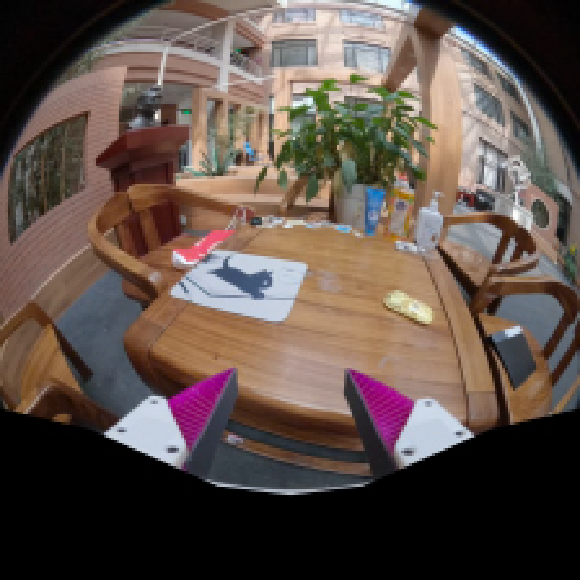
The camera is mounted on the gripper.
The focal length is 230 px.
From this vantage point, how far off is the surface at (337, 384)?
Depth: 28.4 centimeters.
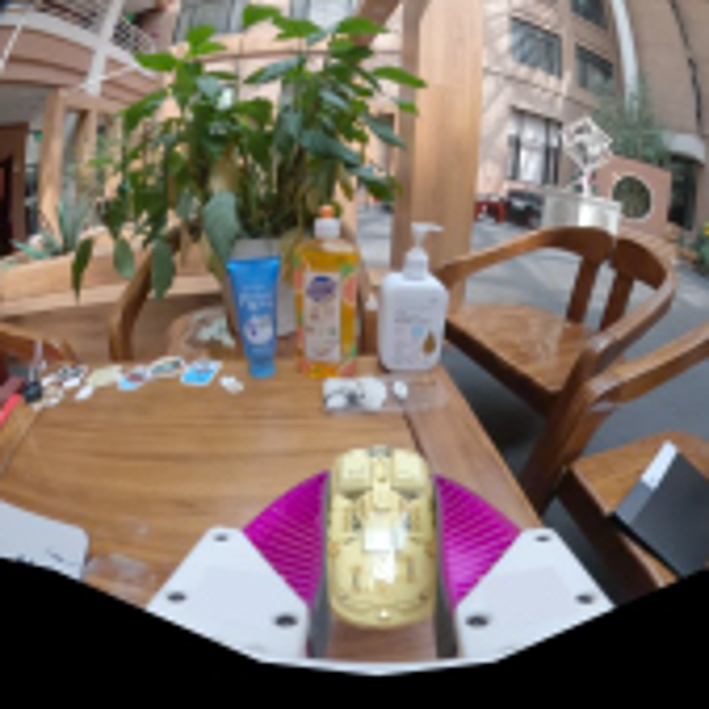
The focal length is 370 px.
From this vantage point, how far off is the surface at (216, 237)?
Depth: 65.3 centimeters.
